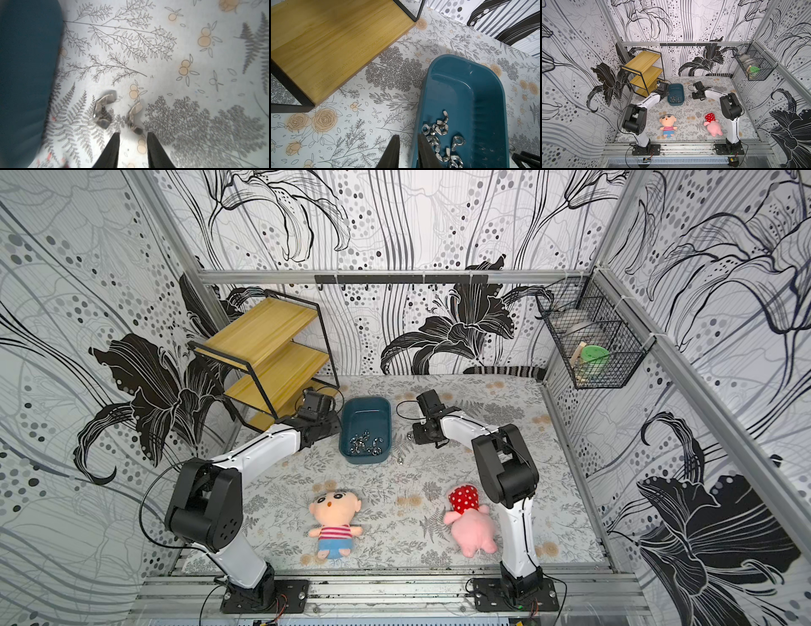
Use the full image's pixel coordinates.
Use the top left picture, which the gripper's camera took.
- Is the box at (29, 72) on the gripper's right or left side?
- My answer: left.
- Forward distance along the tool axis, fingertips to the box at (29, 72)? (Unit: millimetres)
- 18 millimetres forward.
